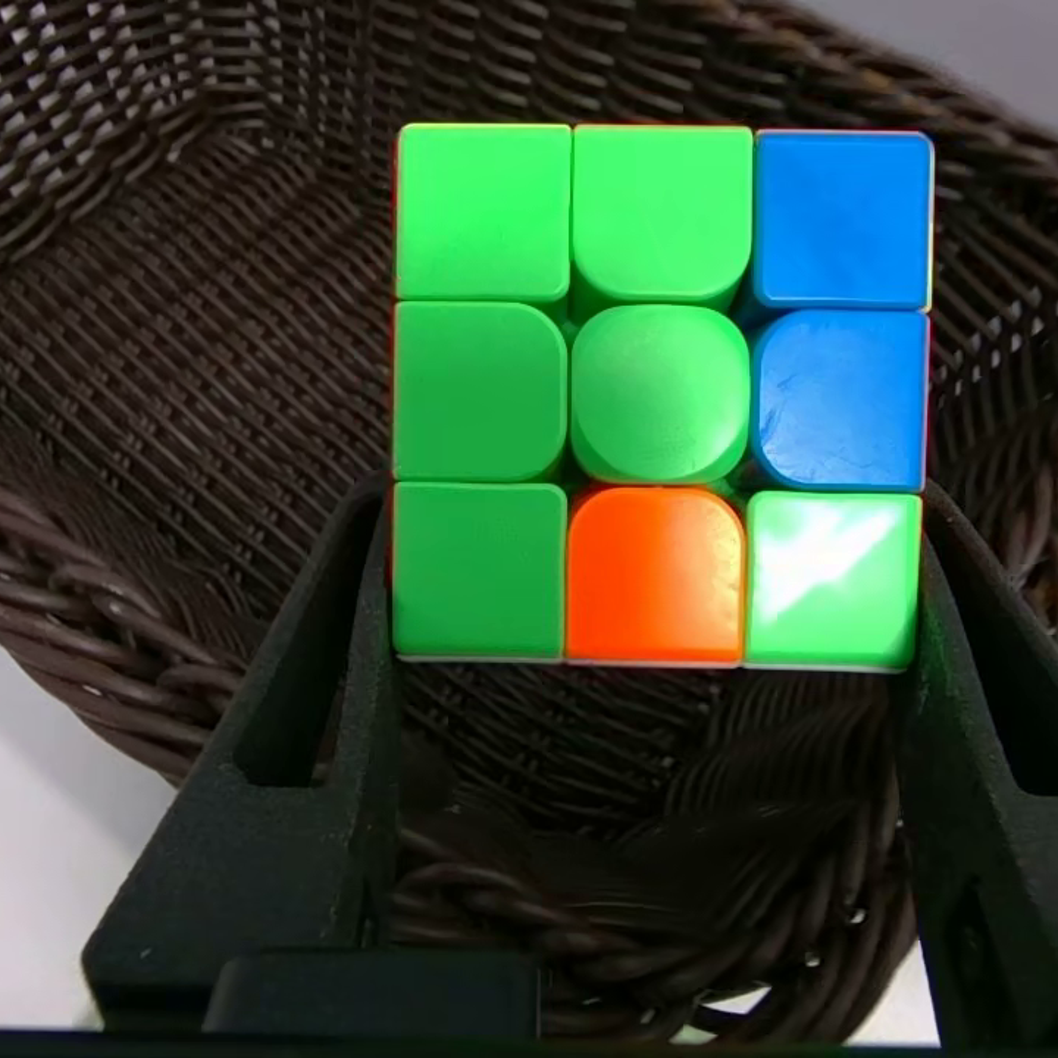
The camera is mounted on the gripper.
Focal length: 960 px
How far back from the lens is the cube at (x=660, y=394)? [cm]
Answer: about 10.9cm
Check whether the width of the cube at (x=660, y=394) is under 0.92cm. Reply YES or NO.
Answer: NO
